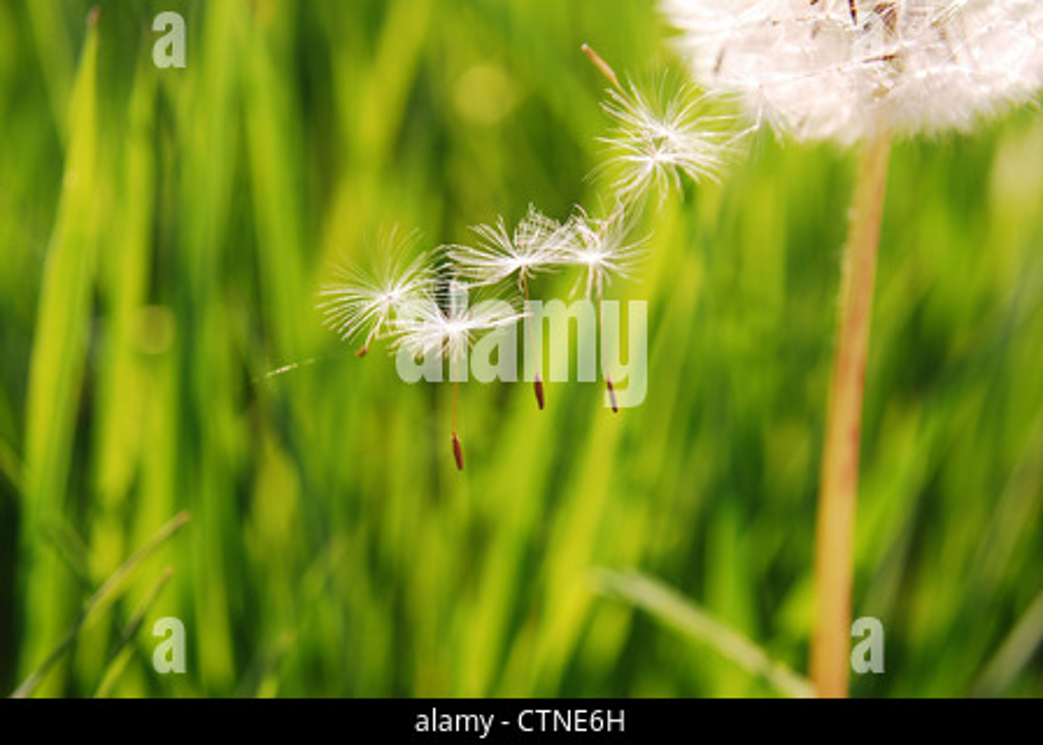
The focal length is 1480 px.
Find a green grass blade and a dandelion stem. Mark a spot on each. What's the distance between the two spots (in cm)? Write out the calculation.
Green grass blade: at (701, 629), depth: about 12.6 cm
Dandelion stem: at (843, 434), depth: about 11.2 cm
Offset across the image: about 1.9 cm
Depth offset = 12.6 - 11.2 = 1.4 cm
Straight-line distance = sqrt(offset across the image^2 + depth offset^2) = sqrt(1.9^2 + 1.4^2) = 2.4 cm
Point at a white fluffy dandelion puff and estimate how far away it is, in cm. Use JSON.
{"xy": [664, 140], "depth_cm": 11.4}
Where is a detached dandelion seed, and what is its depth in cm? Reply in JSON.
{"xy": [604, 264], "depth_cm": 11.0}
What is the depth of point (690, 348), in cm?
15.5
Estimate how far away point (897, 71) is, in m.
0.108
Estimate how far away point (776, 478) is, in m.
0.168
